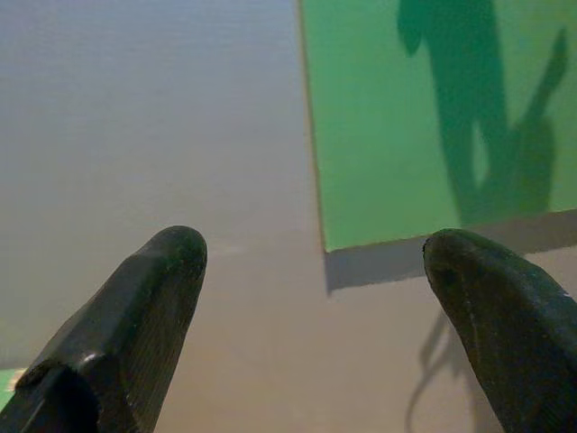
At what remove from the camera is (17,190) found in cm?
31.0

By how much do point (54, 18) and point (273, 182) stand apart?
19.3 cm

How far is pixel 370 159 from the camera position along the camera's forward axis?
0.985 ft

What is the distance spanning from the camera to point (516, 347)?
66mm

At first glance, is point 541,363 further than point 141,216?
No

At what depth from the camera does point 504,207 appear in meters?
0.341

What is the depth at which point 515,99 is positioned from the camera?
0.926 feet

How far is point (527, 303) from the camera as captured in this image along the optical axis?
64 millimetres

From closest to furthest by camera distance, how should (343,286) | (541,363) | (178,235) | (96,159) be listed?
1. (541,363)
2. (178,235)
3. (96,159)
4. (343,286)

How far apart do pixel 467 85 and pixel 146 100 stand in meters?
0.241

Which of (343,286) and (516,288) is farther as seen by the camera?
(343,286)

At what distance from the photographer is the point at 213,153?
307 millimetres

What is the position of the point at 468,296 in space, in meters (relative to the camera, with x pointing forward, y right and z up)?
(0.082, 0.039, -0.018)

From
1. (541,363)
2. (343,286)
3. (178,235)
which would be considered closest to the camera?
(541,363)

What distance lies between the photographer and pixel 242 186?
32.7 centimetres

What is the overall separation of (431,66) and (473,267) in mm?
226

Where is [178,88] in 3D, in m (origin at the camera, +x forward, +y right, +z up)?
(0.274, -0.085, 0.095)

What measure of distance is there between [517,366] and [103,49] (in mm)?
291

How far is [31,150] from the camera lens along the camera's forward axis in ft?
0.953

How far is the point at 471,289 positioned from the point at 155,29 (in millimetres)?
257

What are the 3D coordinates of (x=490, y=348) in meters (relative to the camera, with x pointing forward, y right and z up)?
(0.074, 0.040, -0.027)

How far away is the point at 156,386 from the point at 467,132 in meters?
0.296
